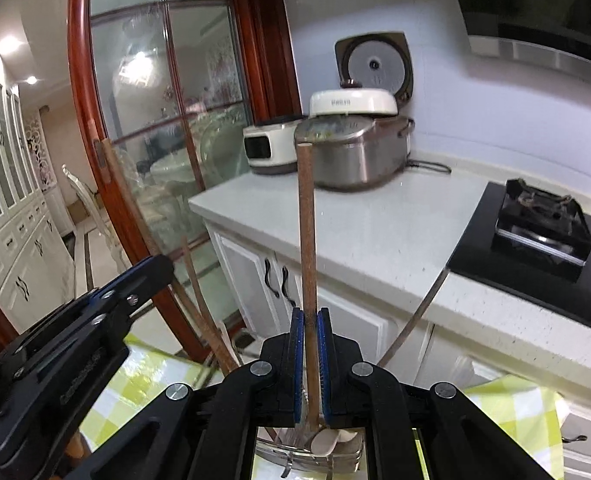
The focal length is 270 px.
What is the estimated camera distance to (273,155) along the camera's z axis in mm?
792

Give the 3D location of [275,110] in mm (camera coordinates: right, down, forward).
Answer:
(-94, -574, 1083)

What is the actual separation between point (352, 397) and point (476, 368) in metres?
0.406

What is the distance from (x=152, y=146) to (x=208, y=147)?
0.234 meters

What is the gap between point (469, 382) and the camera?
13.30 inches

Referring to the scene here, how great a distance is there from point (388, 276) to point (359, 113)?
0.393 m

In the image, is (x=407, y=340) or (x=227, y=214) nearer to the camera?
(x=407, y=340)

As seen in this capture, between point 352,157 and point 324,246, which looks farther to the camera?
point 352,157

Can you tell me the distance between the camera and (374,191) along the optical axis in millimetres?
632

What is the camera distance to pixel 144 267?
5.18 inches

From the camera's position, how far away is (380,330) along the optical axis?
1.490 feet

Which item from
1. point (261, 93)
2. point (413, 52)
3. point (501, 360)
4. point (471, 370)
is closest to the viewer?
point (501, 360)

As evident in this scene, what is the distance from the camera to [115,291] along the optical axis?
0.354ft

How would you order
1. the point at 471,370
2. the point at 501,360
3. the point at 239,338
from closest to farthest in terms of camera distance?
the point at 501,360 → the point at 471,370 → the point at 239,338

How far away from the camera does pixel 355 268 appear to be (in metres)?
0.396

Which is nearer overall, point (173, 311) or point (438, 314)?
point (438, 314)

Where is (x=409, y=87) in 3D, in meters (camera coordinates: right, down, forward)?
(0.330, -0.457, 0.643)

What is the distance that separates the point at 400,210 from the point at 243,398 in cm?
53.2

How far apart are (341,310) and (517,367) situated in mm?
355

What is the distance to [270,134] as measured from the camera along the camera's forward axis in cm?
76.1

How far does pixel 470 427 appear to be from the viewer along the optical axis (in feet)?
0.150

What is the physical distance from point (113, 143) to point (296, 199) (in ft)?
2.149

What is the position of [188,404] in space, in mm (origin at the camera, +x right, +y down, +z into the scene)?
(-31, 46, 60)
